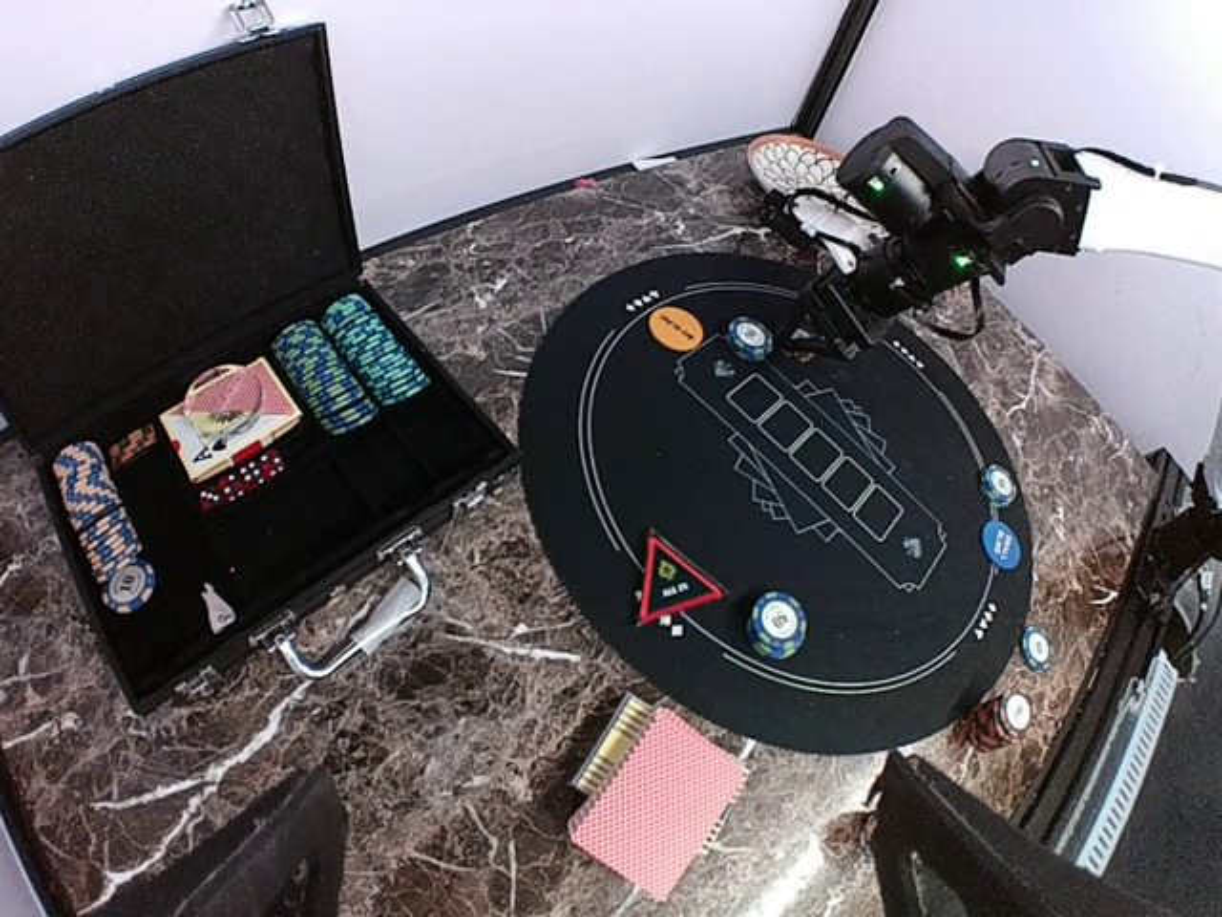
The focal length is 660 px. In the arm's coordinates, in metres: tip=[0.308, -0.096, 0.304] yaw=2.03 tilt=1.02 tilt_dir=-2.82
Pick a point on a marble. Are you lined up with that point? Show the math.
Marble: at (451, 740)
Where the gripper would land, going straight down: (498, 835)
Gap right in the picture ≈ -0.030 m
Gap up in the picture ≈ 0.055 m
Picture right, in the arm's axes = (cos(yaw), sin(yaw)) = (cos(2.03), sin(2.03)) = (-0.443, 0.896)
Picture up, in the arm's axes = (-sin(yaw), cos(yaw)) = (-0.896, -0.443)
Move = gap right * picture right + gap up * picture up = -0.030 * (-0.443, 0.896) + 0.055 * (-0.896, -0.443) = (-0.036, -0.051) m
Target = tip + move = (0.308, -0.096) + (-0.036, -0.051) = (0.272, -0.147) m
Distance to move = sqrt((-0.036)^2 + (-0.051)^2) = 0.062 m
Lined up (within 0.02 m)? 0.062 >= 0.02, so no
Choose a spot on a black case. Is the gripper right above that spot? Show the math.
Black case: at (176, 209)
Where the gripper would land, going straight down: (498, 835)
Gap right in the picture ≈ -0.252 m
Gap up in the picture ≈ 0.324 m
Picture right, in the arm's axes = (cos(yaw), sin(yaw)) = (cos(2.03), sin(2.03)) = (-0.443, 0.896)
Picture up, in the arm's axes = (-sin(yaw), cos(yaw)) = (-0.896, -0.443)
Move = gap right * picture right + gap up * picture up = -0.252 * (-0.443, 0.896) + 0.324 * (-0.896, -0.443) = (-0.179, -0.369) m
Target = tip + move = (0.308, -0.096) + (-0.179, -0.369) = (0.129, -0.465) m
Distance to move = sqrt((-0.179)^2 + (-0.369)^2) = 0.410 m
Lined up (within 0.02 m)? 0.410 >= 0.02, so no
